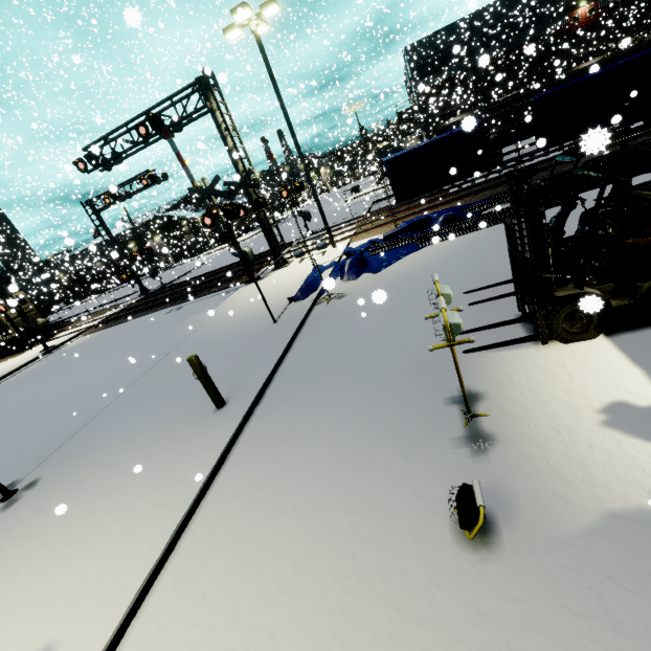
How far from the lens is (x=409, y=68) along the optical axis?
4560 cm

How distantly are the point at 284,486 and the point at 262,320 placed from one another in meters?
6.75

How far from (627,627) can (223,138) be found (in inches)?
713

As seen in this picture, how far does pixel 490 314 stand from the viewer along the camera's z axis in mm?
6162

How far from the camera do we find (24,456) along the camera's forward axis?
28.3 feet

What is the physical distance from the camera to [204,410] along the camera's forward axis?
6643mm

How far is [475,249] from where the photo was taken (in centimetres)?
956

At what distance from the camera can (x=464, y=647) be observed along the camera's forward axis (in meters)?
2.37

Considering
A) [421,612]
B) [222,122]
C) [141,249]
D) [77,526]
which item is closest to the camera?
[421,612]

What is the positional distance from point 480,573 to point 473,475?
93 centimetres

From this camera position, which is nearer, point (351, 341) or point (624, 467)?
point (624, 467)

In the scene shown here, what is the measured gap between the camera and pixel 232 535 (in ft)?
13.0

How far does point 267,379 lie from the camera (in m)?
6.92

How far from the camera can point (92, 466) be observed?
6327mm

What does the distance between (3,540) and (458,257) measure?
11.1 meters

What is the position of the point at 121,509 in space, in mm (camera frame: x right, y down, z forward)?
(-2938, 2652, 4894)

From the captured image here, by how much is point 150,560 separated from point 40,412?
10.8 m

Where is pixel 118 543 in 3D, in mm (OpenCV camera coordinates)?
(-2615, 2763, 4294)

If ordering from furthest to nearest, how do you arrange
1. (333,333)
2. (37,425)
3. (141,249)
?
(141,249), (37,425), (333,333)

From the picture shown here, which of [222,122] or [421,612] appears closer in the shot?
[421,612]

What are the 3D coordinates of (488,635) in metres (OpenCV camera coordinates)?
(1.16, 2.20, 2.37)

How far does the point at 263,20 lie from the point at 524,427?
58.7ft

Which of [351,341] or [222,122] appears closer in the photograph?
[351,341]
